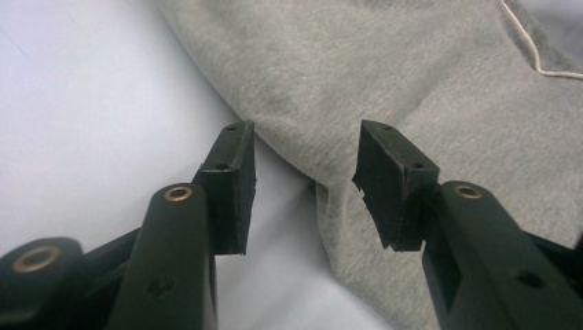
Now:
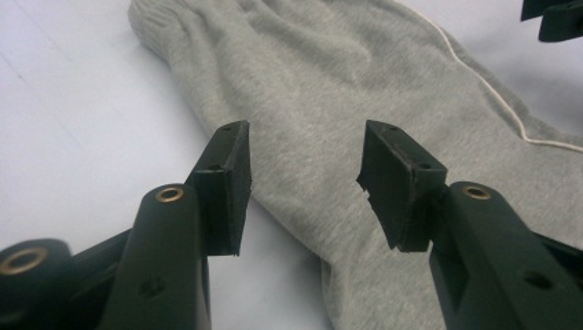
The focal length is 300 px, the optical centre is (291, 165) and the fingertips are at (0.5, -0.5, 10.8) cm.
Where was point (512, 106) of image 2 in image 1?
[529, 32]
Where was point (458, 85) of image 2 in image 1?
[475, 3]
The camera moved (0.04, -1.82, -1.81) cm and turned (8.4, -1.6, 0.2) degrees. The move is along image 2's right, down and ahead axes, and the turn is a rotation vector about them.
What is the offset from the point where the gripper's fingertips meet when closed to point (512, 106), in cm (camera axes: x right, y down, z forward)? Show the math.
In image 1: (529, 32)
Lens distortion: small
With the camera's turn undone = (529, 32) rotated by (-8.4, 1.6, -0.2) degrees = (530, 79)
Disparity in y = 79 - 106 = -27 px
Pixels from centre = 79 - 165 = -86 px
Depth = (focal length * move down - pixels from centre * move ahead) / disparity = (300 * (-1.82) - (-86) * (-1.81)) / (-27) = (-546 - 155.66) / (-27) = -701.66 / (-27) = 26.0 cm
Right of the camera: about 19.3 cm
Down from the camera: about -5.2 cm
From the fingertips = (right, down, depth) - fingertips = (19.3, -5.2, 26.0) - (0.5, -0.5, 10.8) = (18.8, -4.7, 15.2) cm
Would closing now pinch that exact spot? no
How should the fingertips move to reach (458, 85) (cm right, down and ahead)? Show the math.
In image 1: (475, 3)
Lens distortion: small
With the camera's turn undone = (475, 3) rotated by (-8.4, 1.6, -0.2) degrees = (474, 53)
Disparity in y = 53 - 85 = -32 px
Pixels from centre = 53 - 165 = -112 px
Depth = (focal length * move down - pixels from centre * move ahead) / disparity = (300 * (-1.82) - (-112) * (-1.81)) / (-32) = (-546 - 202.72) / (-32) = -748.72 / (-32) = 23.4 cm
Right of the camera = (x - centre x) * depth / focal length = (458 - 291) * 23.4 / 300 = 13.0 cm
Down from the camera = (y - centre y) * depth / focal length = (85 - 165) * 23.4 / 300 = -6.2 cm
From the fingertips = (right, down, depth) - fingertips = (13.0, -6.2, 23.4) - (0.5, -0.5, 10.8) = (12.5, -5.7, 12.6) cm
Would closing now pinch that exact spot? no
